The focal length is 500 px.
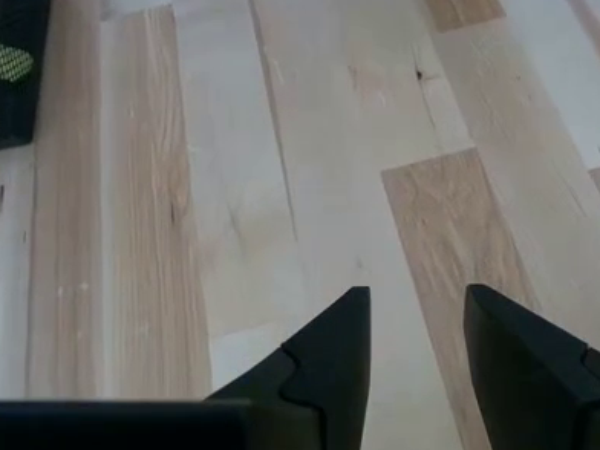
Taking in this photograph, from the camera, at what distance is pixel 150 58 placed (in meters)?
0.288

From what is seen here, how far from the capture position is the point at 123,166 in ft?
0.851

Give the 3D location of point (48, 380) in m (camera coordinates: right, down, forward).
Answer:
(-0.102, 0.064, 0.220)

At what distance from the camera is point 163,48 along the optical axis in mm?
290

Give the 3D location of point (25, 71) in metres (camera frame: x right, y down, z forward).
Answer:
(-0.143, -0.081, 0.285)

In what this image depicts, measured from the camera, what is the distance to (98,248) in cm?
24.2

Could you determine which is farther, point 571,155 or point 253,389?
point 571,155

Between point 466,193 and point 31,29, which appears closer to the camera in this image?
point 466,193

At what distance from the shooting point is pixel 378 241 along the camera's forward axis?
213mm

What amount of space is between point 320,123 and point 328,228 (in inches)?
2.28

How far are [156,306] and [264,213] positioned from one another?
0.061 metres

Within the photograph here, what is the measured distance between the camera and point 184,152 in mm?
256

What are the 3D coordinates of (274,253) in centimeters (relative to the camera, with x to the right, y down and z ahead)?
(-1.0, 1.2, 22.2)

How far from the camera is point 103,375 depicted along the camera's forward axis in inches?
8.48

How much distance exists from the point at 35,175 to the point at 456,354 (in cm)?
22.1

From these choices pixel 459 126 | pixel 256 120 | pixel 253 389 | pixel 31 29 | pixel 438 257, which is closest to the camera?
pixel 253 389

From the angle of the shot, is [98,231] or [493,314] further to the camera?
[98,231]

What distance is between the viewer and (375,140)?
0.236 meters

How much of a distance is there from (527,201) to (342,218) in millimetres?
82

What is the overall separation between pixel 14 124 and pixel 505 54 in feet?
0.822

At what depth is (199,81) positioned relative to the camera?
27.4 centimetres

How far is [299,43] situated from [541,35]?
0.129m

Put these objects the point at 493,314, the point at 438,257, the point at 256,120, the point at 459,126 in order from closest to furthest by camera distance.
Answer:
the point at 493,314, the point at 438,257, the point at 459,126, the point at 256,120
